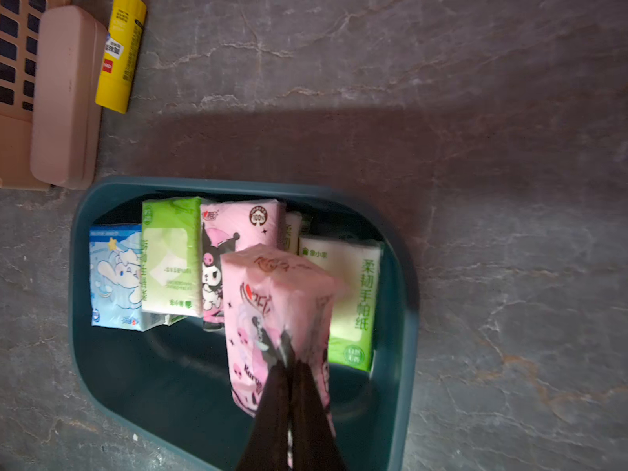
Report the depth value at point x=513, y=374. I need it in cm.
About 17.2 centimetres
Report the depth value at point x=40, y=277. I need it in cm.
About 30.4 centimetres
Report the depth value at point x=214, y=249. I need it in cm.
About 15.6 centimetres
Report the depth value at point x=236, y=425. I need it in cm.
About 18.3 centimetres
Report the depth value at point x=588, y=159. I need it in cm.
About 15.7 centimetres
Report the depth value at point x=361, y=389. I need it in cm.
About 19.2 centimetres
